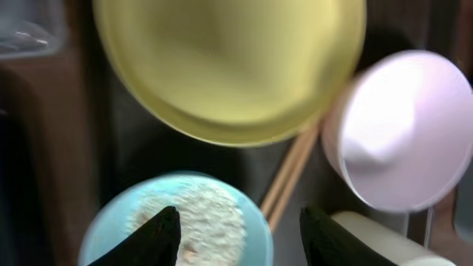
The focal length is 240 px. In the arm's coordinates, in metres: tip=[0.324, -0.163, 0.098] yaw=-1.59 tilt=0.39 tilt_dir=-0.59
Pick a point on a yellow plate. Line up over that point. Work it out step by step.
Yellow plate: pixel (233, 66)
Spot straight below the gripper: (209, 158)
Offset right in the image: about 0.020 m
Offset up in the image: about 0.073 m
Image right, in the arm's axes = (cos(yaw), sin(yaw)) = (cos(-1.59), sin(-1.59)) = (-0.019, -1.000)
Image up, in the arm's axes = (-sin(yaw), cos(yaw)) = (1.000, -0.019)
Move = offset right * image right + offset up * image up = 0.020 * (-0.019, -1.000) + 0.073 * (1.000, -0.019) = (0.073, -0.021) m
New position = tip + move = (0.324, -0.163) + (0.073, -0.021) = (0.397, -0.184) m
Length of the move = sqrt(0.073^2 + (-0.021)^2) = 0.076 m
Already lined up (within 0.02 m)? 0.076 >= 0.02, so no
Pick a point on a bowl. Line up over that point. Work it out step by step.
Bowl: pixel (106, 233)
Spot straight below the gripper: (209, 158)
Offset right in the image: about -0.074 m
Offset up in the image: about -0.045 m
Image right, in the arm's axes = (cos(yaw), sin(yaw)) = (cos(-1.59), sin(-1.59)) = (-0.019, -1.000)
Image up, in the arm's axes = (-sin(yaw), cos(yaw)) = (1.000, -0.019)
Move = offset right * image right + offset up * image up = -0.074 * (-0.019, -1.000) + (-0.045) * (1.000, -0.019) = (-0.044, 0.075) m
New position = tip + move = (0.324, -0.163) + (-0.044, 0.075) = (0.280, -0.088) m
Length of the move = sqrt((-0.044)^2 + 0.075^2) = 0.087 m
Already lined up (within 0.02 m)? 0.087 >= 0.02, so no
